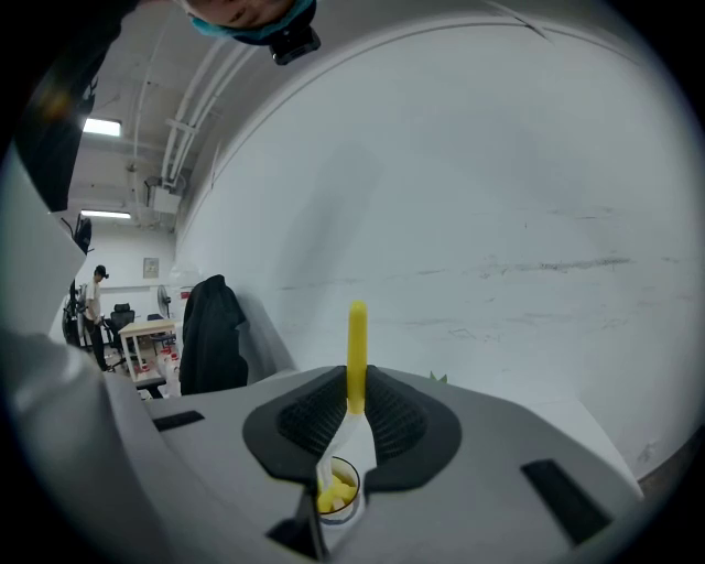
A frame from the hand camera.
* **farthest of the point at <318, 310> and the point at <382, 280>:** The point at <318, 310>
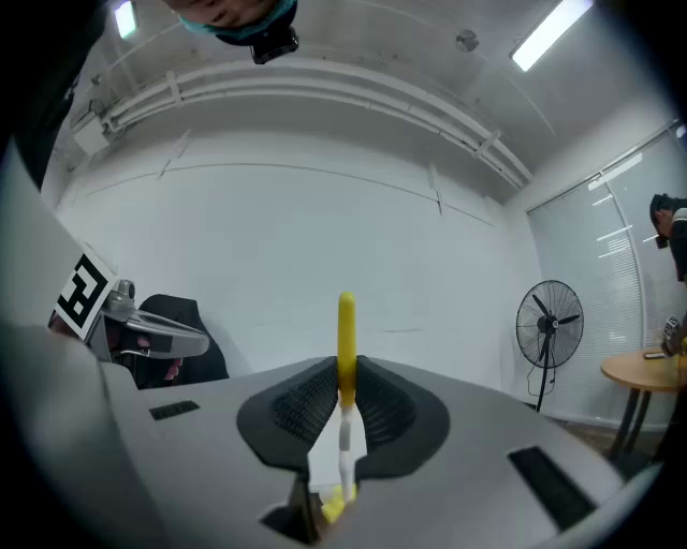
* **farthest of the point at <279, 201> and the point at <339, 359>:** The point at <279, 201>
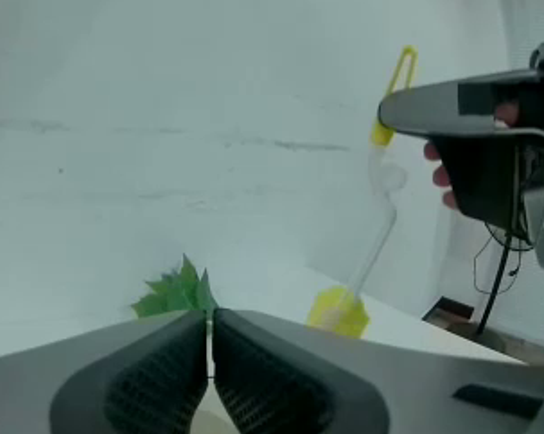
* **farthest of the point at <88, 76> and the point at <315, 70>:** The point at <315, 70>
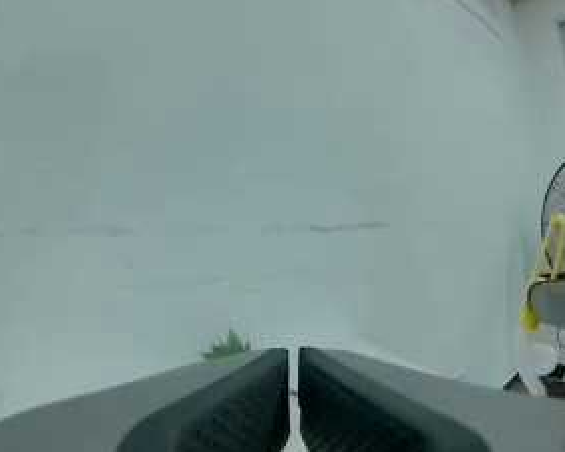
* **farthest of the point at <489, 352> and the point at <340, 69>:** The point at <489, 352>
